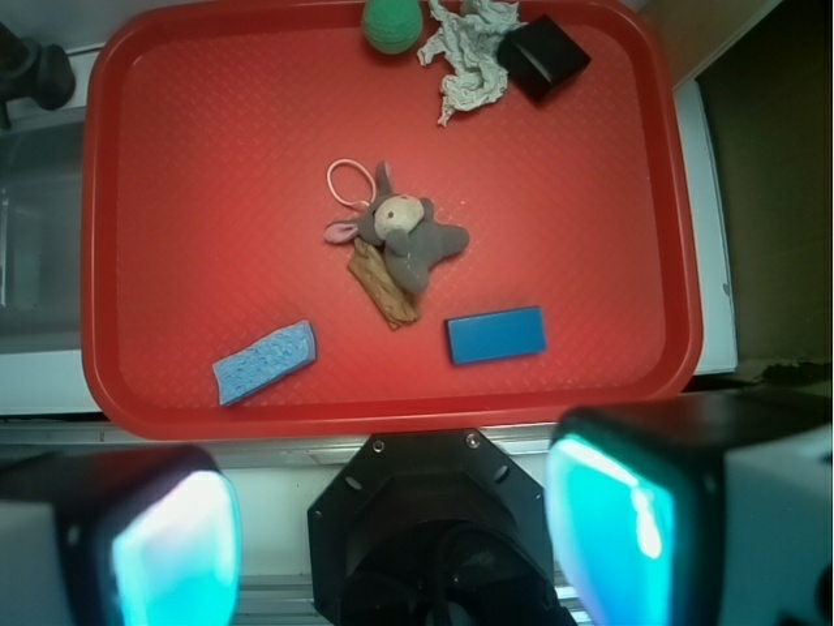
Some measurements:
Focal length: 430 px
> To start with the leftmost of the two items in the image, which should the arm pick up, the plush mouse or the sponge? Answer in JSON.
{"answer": "the sponge"}
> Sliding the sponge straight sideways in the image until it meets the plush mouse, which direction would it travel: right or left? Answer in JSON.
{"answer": "right"}
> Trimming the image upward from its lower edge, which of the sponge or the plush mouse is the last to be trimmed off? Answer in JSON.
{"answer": "the plush mouse"}
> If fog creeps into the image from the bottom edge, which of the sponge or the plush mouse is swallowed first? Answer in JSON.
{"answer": "the sponge"}
